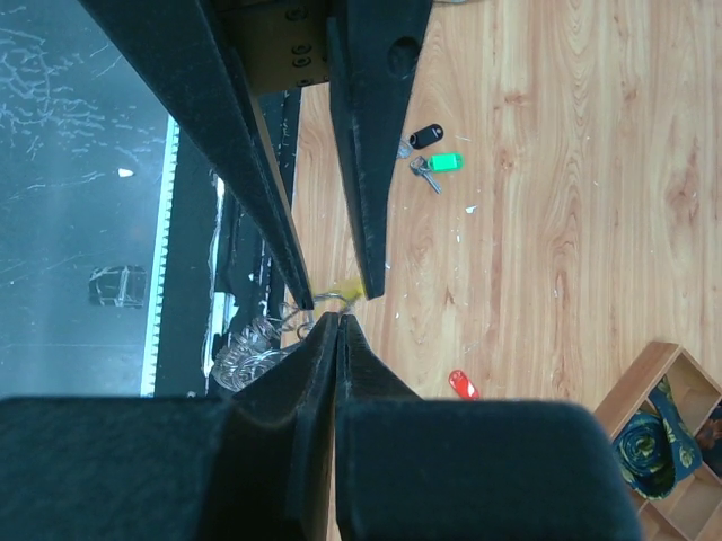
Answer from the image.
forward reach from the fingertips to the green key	38.1 centimetres.
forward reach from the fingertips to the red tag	16.1 centimetres.
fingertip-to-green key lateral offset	Right 11.1 centimetres.
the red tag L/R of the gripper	Right.
